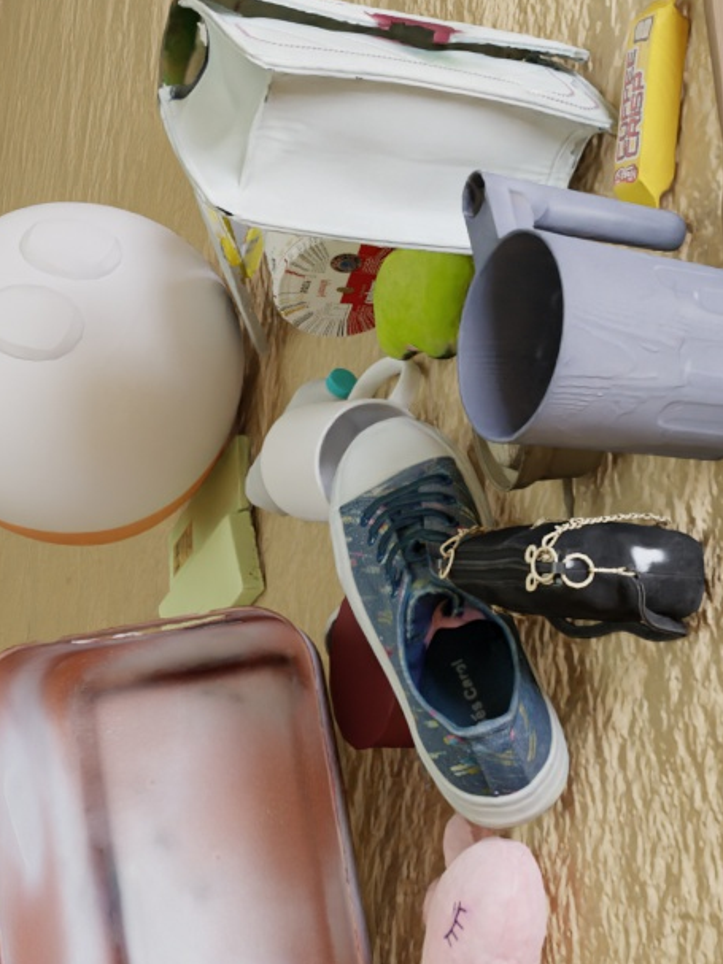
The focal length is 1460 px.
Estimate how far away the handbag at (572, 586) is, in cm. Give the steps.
Edges: (438, 569), (706, 580)
Real size parallel to the image plane ≈ 11.5 cm
Size in the image = √((706 - 438)² + (580 - 569)²) = 268 px
Depth = focal length · real size / size in the image = 1460 · 11.5 / 268 = 62.6 cm
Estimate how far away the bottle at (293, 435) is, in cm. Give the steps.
Edges: (339, 367), (303, 519)
Real size parallel to the image plane ≈ 10.3 cm
Size in the image = √((339 - 303)² + (519 - 367)²) = 156 px
Depth = focal length · real size / size in the image = 1460 · 10.3 / 156 = 96.4 cm
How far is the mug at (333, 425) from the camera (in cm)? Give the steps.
Edges: (395, 358), (267, 511)
Real size parallel to the image plane ≈ 11.9 cm
Size in the image = √((395 - 267)² + (511 - 358)²) = 199 px
Depth = focal length · real size / size in the image = 1460 · 11.9 / 199 = 87.3 cm
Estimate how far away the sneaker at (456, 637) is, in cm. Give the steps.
Edges: (366, 428), (516, 826)
Real size parallel to the image plane ≈ 20.8 cm
Size in the image = √((516 - 366)² + (826 - 428)²) = 425 px
Depth = focal length · real size / size in the image = 1460 · 20.8 / 425 = 71.5 cm
